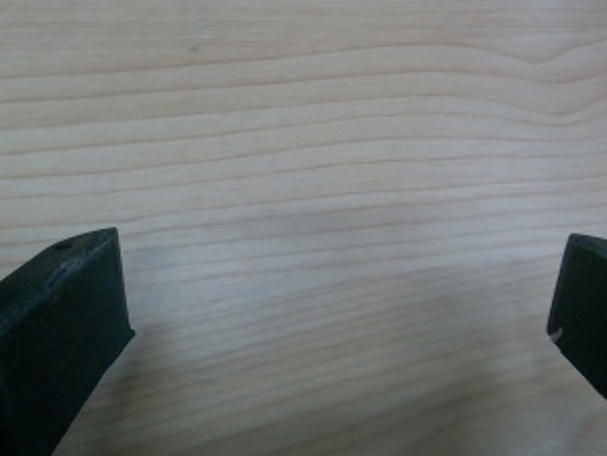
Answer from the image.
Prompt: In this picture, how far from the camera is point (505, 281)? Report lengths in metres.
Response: 0.121 m

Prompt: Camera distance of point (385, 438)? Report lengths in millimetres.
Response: 99 mm

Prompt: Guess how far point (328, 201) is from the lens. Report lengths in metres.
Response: 0.129 m

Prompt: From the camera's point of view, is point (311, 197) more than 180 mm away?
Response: no

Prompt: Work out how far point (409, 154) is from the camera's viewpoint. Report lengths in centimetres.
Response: 13.9 cm

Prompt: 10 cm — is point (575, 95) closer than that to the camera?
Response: no

